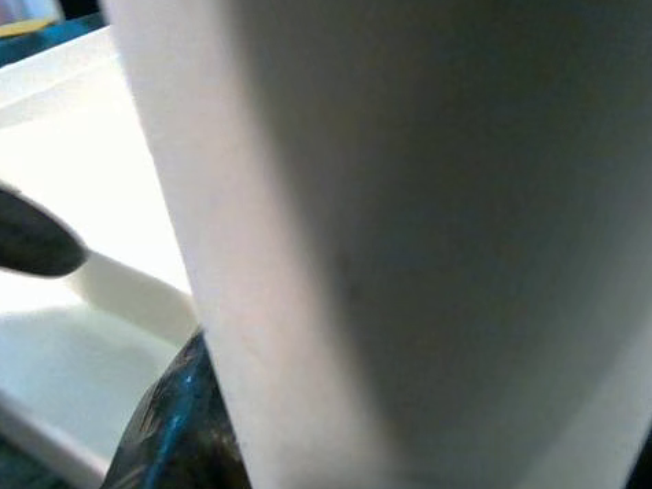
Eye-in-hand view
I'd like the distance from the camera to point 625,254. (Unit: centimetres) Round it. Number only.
5
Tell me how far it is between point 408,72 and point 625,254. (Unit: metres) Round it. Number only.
0.03
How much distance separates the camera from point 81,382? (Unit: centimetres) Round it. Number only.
16
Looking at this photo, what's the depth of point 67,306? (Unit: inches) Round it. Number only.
7
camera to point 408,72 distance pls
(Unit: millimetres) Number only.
41
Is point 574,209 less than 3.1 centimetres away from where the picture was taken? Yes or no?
no
